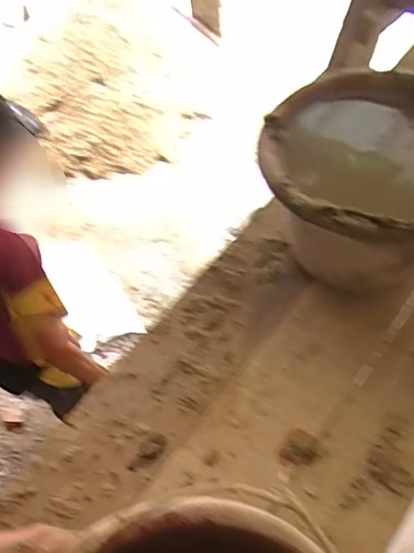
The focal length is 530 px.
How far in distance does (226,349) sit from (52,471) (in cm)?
23.5

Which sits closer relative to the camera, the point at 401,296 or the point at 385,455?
the point at 385,455

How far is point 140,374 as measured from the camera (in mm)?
595

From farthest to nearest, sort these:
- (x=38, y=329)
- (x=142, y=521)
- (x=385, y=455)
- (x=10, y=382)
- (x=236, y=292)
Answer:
(x=10, y=382) → (x=38, y=329) → (x=236, y=292) → (x=385, y=455) → (x=142, y=521)

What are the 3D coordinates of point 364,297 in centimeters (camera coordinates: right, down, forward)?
(18.9, 2.8, 63.1)

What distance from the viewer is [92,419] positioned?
22.03 inches

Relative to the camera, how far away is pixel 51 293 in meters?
1.361

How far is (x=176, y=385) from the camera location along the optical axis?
1.925 feet

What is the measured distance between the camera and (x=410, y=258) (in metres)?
0.618

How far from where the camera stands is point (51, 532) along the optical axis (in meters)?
0.310

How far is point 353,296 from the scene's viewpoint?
0.635 meters

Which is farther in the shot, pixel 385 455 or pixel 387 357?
pixel 387 357

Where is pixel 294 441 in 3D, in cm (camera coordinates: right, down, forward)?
(9.3, 17.5, 53.2)

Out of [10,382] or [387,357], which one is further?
[10,382]

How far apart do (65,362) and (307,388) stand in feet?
3.360

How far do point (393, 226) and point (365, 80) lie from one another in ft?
0.748

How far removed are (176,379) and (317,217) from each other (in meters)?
0.234

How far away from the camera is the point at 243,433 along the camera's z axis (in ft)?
1.797

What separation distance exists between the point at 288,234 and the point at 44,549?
50.3 centimetres

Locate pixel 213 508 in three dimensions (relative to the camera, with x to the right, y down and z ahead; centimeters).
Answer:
(0.4, 15.3, 32.4)

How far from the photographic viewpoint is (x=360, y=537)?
0.476 metres

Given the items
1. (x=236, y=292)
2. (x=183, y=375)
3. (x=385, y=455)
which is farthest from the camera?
(x=236, y=292)

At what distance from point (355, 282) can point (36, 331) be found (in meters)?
0.983
